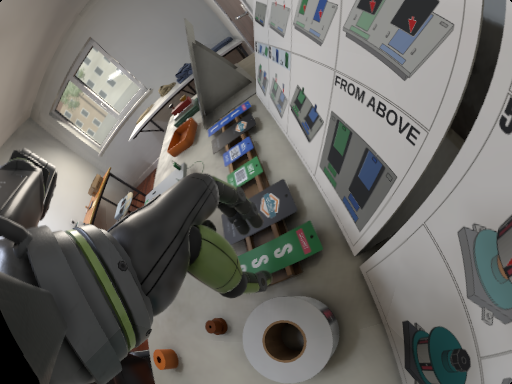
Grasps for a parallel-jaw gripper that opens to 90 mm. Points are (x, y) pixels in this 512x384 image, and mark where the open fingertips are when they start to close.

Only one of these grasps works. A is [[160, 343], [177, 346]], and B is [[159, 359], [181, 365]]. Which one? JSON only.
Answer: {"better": "B", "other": "slips"}

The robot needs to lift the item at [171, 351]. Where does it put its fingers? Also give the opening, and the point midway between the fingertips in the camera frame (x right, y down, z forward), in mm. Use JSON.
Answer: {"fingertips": [[166, 343], [173, 374]], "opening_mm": 58, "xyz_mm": [-140, 271, 205]}

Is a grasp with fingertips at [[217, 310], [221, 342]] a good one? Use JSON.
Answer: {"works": true}

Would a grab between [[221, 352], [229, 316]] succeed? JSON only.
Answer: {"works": false, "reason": "slips"}

